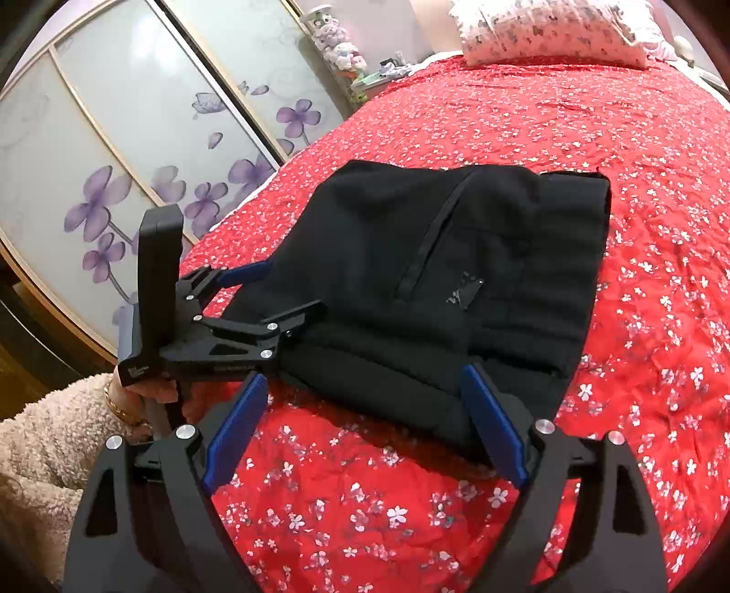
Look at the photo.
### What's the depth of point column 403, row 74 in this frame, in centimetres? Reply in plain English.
From the lens, point column 403, row 74 is about 119.0 centimetres away.

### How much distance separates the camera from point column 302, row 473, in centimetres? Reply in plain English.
Point column 302, row 473 appears at a camera distance of 14.7 centimetres.

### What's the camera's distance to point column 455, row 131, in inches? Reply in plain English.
Seen from the camera, point column 455, row 131 lies at a depth of 16.2 inches.

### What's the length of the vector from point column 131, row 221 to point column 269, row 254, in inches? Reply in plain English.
Measured in 3D, the distance from point column 131, row 221 to point column 269, row 254 is 52.7 inches.

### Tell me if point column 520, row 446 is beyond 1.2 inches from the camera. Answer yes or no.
yes

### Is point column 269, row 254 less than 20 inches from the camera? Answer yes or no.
yes

